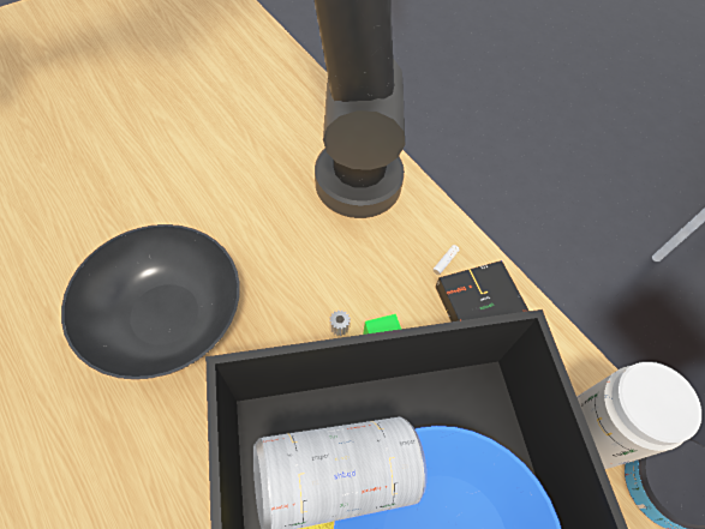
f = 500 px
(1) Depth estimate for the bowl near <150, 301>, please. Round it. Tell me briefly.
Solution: It's 57cm away.
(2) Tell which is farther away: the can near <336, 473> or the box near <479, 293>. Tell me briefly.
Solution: Looks like the box.
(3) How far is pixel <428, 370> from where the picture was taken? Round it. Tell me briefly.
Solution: Maybe 53cm.
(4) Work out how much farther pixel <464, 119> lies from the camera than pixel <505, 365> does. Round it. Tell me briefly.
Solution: Estimated 149cm.
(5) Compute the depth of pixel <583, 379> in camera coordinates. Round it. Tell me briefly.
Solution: Roughly 55cm from the viewpoint.
